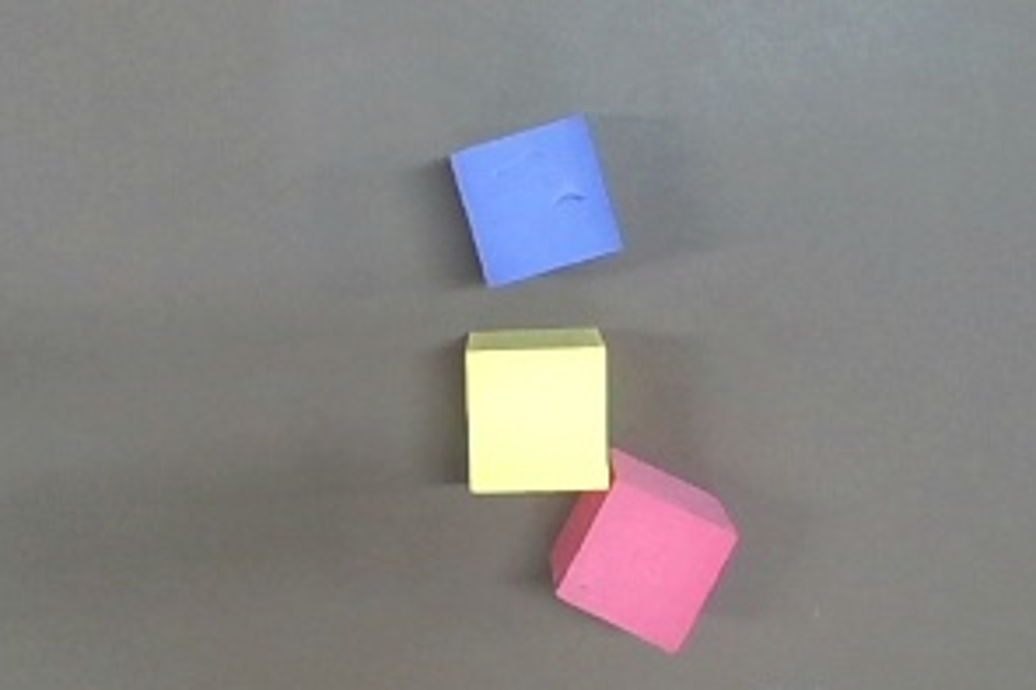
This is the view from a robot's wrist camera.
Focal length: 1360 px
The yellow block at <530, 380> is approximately 0.057 m in width.
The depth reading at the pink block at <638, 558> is 0.587 m.
